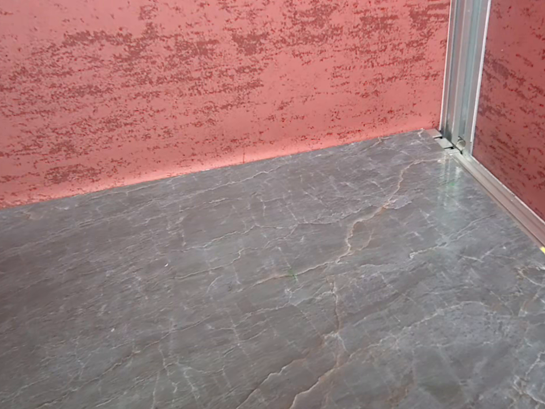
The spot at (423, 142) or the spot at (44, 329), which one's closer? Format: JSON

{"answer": "spot at (44, 329)"}

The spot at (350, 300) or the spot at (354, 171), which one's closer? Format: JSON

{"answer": "spot at (350, 300)"}

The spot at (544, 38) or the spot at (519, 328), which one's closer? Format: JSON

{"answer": "spot at (519, 328)"}

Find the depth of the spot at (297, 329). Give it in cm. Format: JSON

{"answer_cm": 26}

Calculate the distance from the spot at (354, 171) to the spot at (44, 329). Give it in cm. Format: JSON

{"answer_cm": 29}

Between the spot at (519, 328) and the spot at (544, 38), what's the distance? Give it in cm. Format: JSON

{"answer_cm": 26}

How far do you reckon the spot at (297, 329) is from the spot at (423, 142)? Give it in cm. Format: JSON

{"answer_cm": 27}

